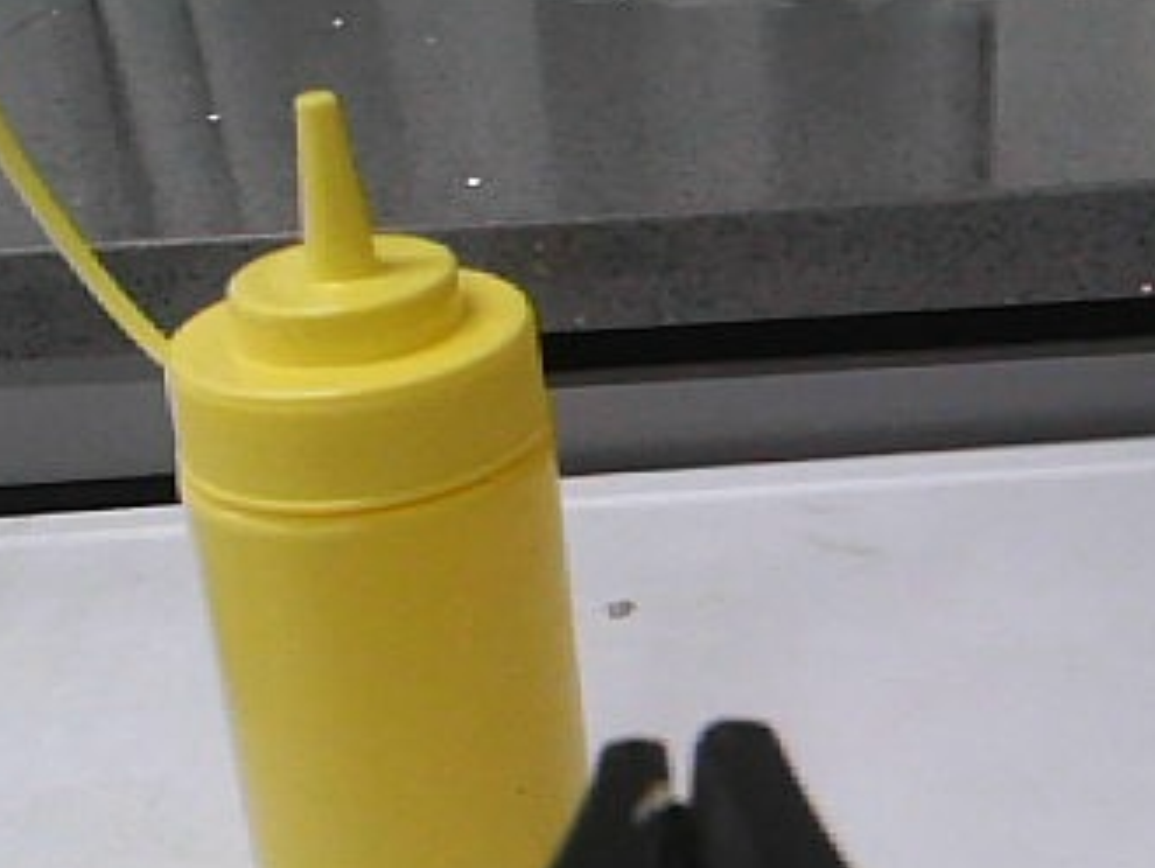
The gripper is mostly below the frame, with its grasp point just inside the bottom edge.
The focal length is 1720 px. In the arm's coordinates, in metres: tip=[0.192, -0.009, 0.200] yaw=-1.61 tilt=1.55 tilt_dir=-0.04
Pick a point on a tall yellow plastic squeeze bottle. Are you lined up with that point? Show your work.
Tall yellow plastic squeeze bottle: pixel (365, 439)
Spot straight below the gripper: below the image
Gap right in the image ~ -0.056 m
Gap up in the image ~ 0.149 m
Image right, in the arm's axes = (cos(yaw), sin(yaw)) = (cos(-1.61), sin(-1.61)) = (-0.039, -0.999)
Image up, in the arm's axes = (-sin(yaw), cos(yaw)) = (0.999, -0.039)
Move = gap right * image right + gap up * image up = -0.056 * (-0.039, -0.999) + 0.149 * (0.999, -0.039) = (0.151, 0.050) m
Goal = tip + move = (0.192, -0.009) + (0.151, 0.050) = (0.343, 0.041) m
Distance to move = sqrt(0.151**2 + 0.050**2) = 0.159 m
Lined up (within 0.02 m)? 0.159 >= 0.02, so no
